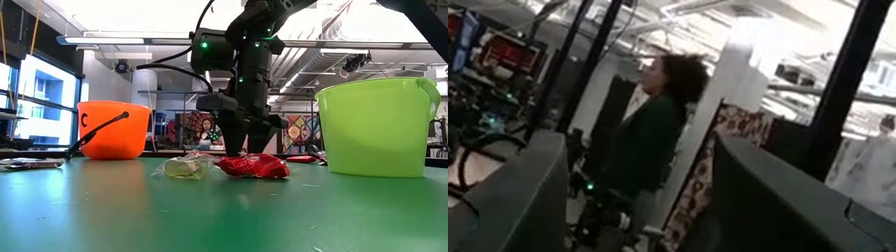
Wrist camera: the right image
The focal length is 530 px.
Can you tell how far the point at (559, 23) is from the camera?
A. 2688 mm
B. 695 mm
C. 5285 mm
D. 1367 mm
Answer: C. 5285 mm
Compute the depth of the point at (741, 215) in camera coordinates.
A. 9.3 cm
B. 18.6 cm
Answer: A. 9.3 cm
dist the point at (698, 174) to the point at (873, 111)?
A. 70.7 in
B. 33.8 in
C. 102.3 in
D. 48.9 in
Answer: A. 70.7 in
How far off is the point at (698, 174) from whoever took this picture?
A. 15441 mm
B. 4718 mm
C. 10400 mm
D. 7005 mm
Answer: B. 4718 mm
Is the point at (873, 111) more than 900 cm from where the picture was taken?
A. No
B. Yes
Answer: A. No
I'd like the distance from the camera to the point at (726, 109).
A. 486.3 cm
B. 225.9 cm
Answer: A. 486.3 cm
